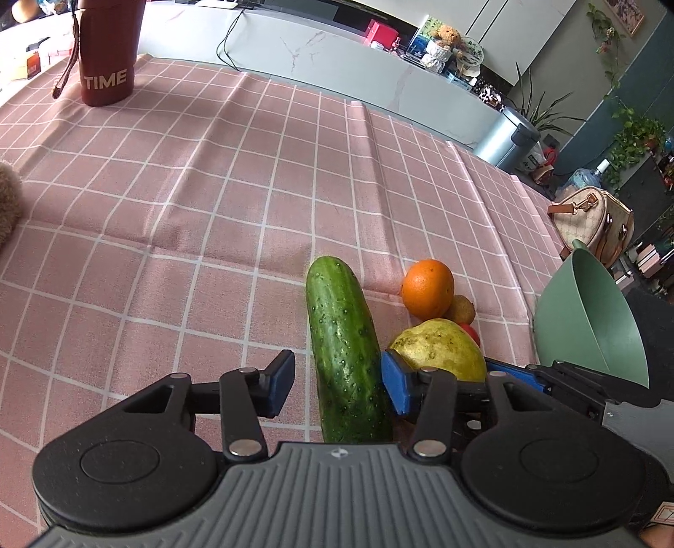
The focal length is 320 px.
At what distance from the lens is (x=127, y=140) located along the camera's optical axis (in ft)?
0.72

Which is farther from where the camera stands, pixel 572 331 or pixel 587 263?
pixel 587 263

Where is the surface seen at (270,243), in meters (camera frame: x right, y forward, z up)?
(-0.048, 0.217, 0.026)

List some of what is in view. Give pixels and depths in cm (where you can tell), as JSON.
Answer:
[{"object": "handbag", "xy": [594, 223], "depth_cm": 39.6}, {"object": "colander", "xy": [590, 320]}, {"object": "green cucumber", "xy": [346, 350], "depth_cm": 15.4}]

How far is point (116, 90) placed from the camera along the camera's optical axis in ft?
0.75

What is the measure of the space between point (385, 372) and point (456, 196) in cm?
31.0

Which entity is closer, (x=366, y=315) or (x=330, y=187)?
(x=366, y=315)

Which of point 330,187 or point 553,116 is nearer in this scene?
point 330,187

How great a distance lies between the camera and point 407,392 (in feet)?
0.32

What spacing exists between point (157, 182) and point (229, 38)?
4.611 feet

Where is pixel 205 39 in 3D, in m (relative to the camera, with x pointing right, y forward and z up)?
(-0.622, 1.049, 1.131)

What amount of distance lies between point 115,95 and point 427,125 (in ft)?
5.37

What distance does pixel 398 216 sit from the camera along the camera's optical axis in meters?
0.29

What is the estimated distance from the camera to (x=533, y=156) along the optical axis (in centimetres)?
174.2

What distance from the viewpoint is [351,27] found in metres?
1.29

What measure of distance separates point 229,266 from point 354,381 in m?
0.11

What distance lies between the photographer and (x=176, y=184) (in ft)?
0.70

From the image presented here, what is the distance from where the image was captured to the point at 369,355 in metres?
0.15
